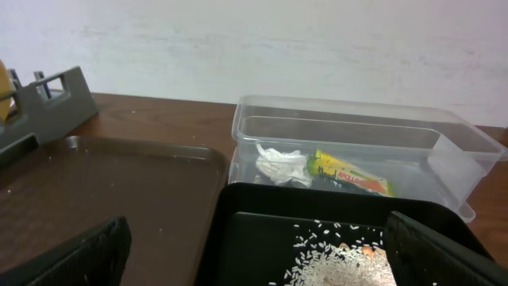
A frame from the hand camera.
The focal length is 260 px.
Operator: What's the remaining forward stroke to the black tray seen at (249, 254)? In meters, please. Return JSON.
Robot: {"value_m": 0.126}
